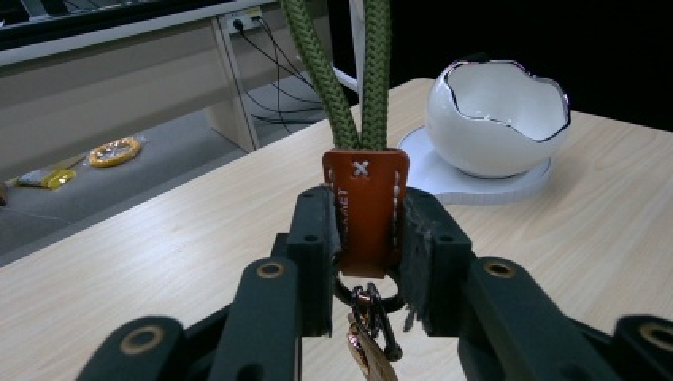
Prompt: what depth is the surface at (359, 223) at
Response: About 10.1 centimeters.

Prompt: what depth is the surface at (72, 335) at
Response: About 27.7 centimeters.

Prompt: what depth is the surface at (407, 278) at
Response: About 9.2 centimeters.

